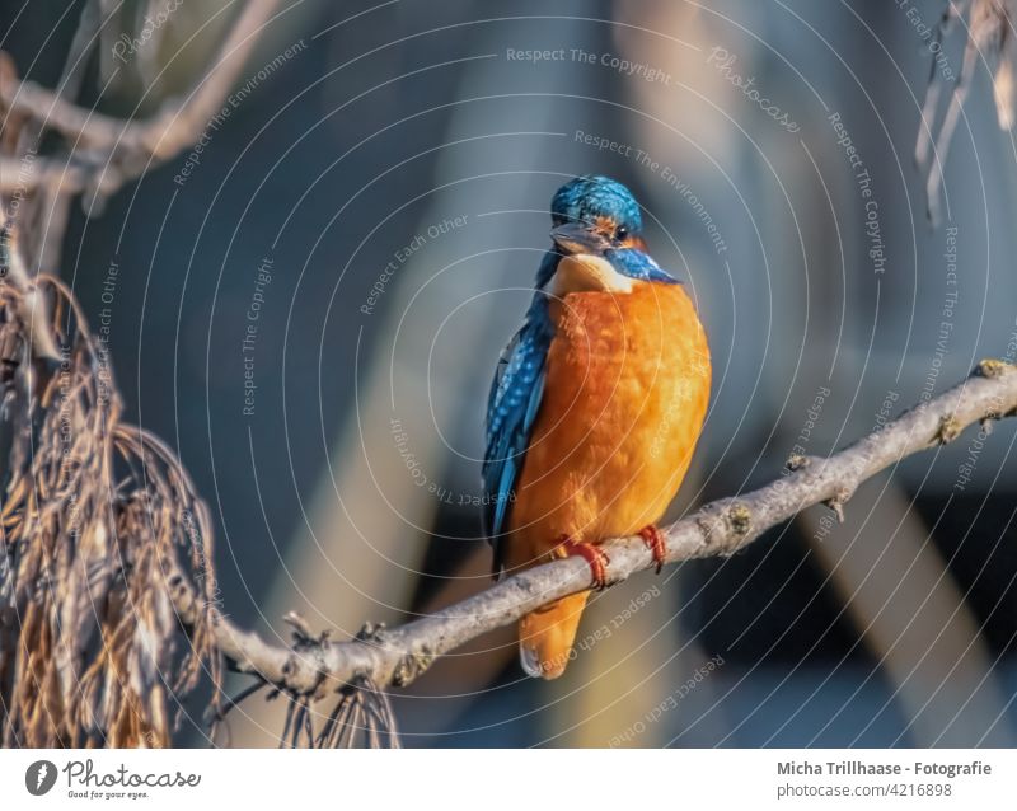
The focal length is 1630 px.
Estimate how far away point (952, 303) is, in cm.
47.1
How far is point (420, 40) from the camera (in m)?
0.459
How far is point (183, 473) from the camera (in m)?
0.453
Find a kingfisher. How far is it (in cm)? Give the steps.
Location: (589, 408)
Endpoints: (547, 675), (623, 187)
Apparent size = sqrt((623 - 547)**2 + (675 - 187)**2) = 494 px
Actual size ~ 13.5 cm
Depth = focal length * actual size / apparent size = 1630 * 13.5 / 494 = 44.5 cm
